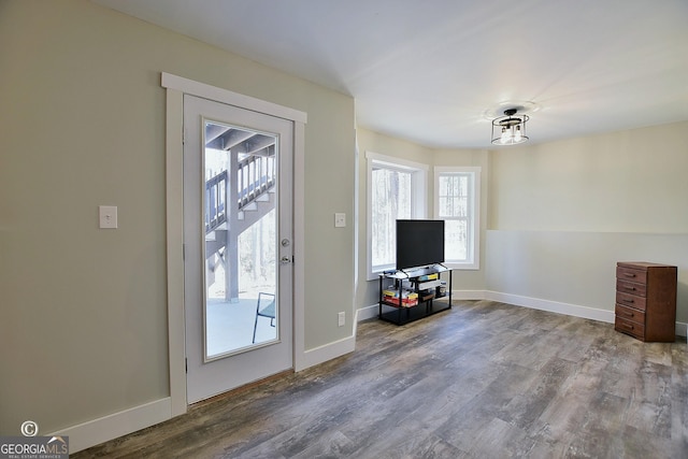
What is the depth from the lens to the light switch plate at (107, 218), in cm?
170.6
